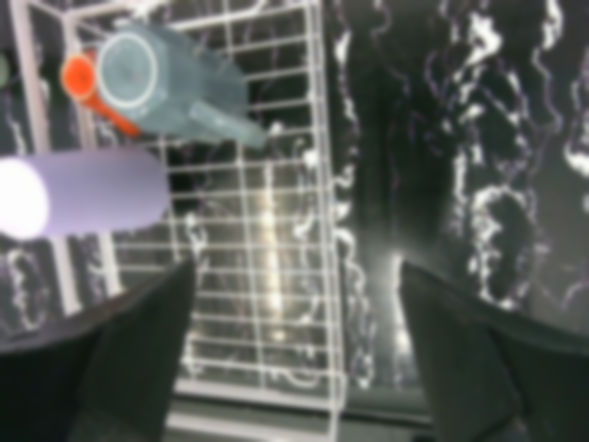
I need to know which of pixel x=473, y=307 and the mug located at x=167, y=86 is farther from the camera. the mug located at x=167, y=86
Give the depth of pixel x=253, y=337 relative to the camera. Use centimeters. 42.5 cm
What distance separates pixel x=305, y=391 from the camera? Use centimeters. 40.7 cm
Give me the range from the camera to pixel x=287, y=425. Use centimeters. 43.1 cm
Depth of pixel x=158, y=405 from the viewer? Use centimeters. 11.1 cm
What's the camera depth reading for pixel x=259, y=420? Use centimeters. 44.0 cm
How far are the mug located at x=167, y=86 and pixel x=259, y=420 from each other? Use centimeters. 39.1 cm
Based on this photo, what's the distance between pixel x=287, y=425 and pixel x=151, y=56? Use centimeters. 41.2 cm
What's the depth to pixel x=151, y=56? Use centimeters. 23.4 cm
